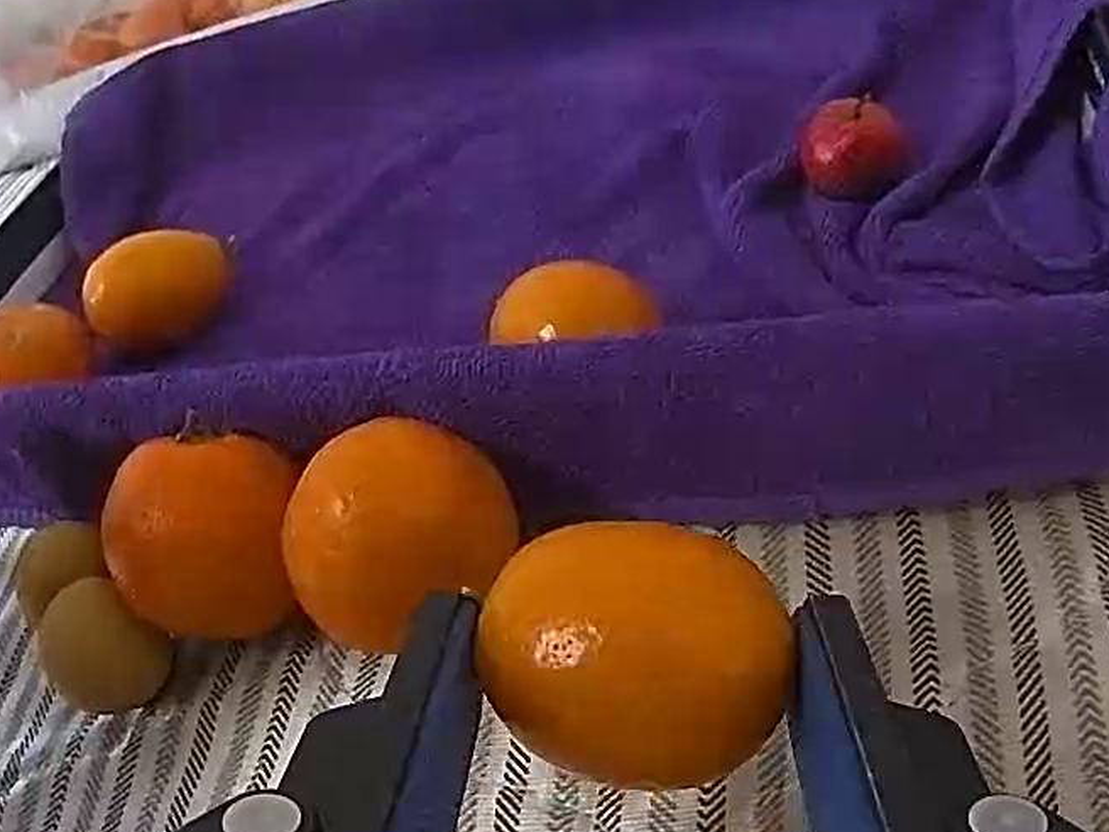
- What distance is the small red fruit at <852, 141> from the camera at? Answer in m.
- about 0.226 m
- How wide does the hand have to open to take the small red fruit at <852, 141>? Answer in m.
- about 0.025 m
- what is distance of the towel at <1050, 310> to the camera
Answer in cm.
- about 14.8 cm
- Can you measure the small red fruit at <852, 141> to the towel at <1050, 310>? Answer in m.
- about 0.089 m
